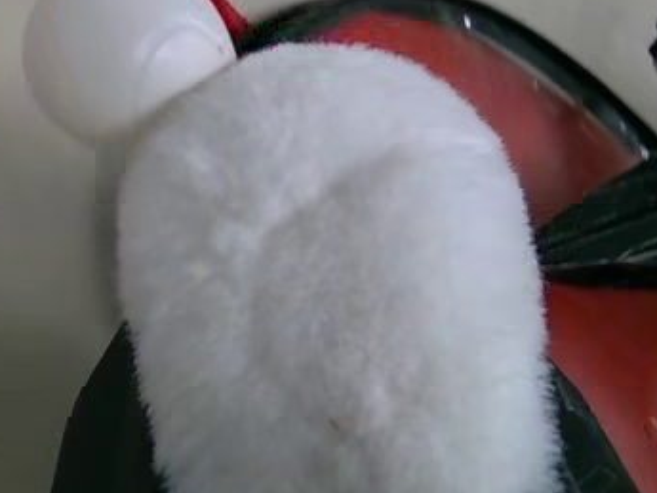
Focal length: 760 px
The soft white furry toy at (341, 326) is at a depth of 2.5 inches.
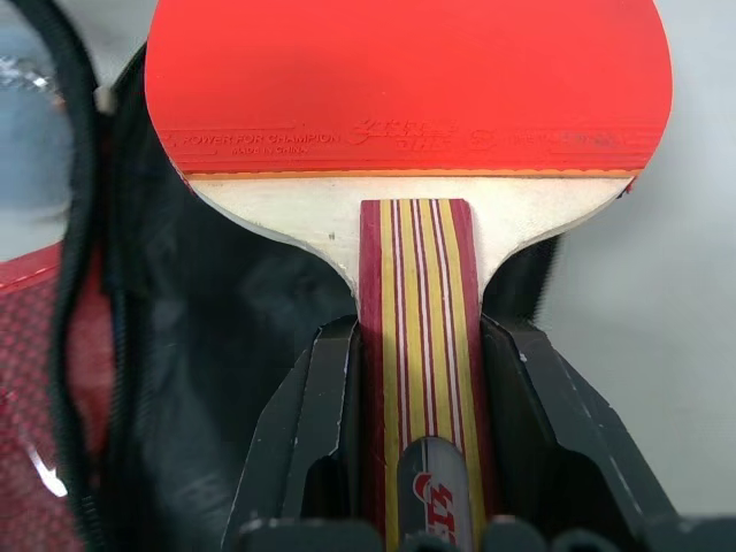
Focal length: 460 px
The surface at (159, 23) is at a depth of 4.7 inches.
